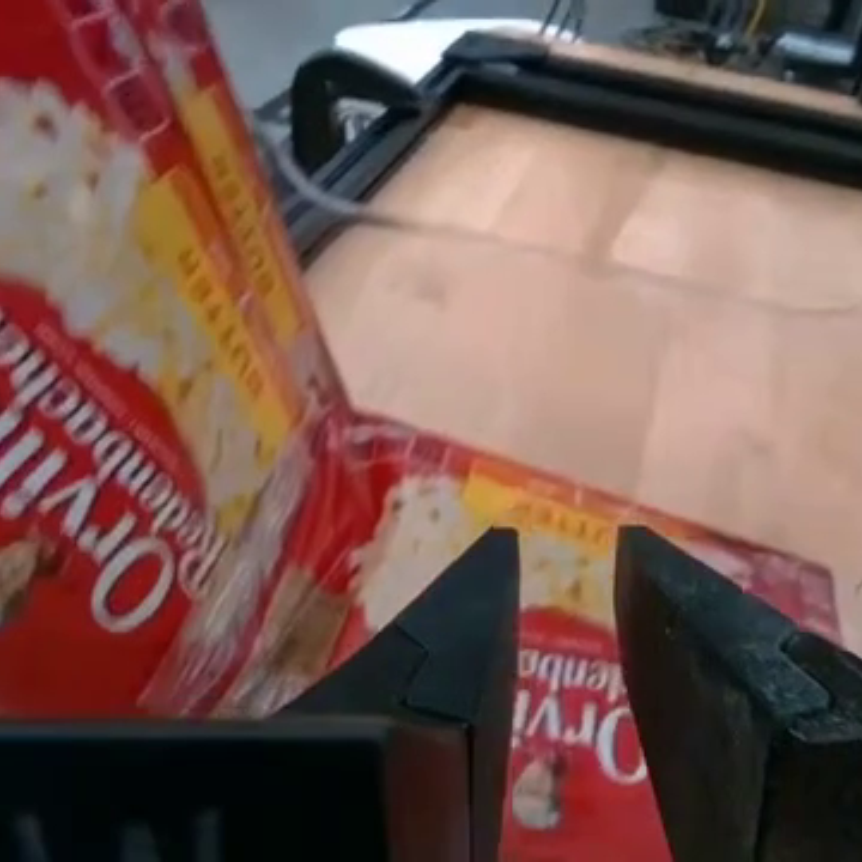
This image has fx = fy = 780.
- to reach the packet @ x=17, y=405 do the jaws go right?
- Nope
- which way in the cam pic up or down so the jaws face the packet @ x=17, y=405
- Up
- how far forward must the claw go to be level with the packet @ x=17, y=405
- Around 14 mm
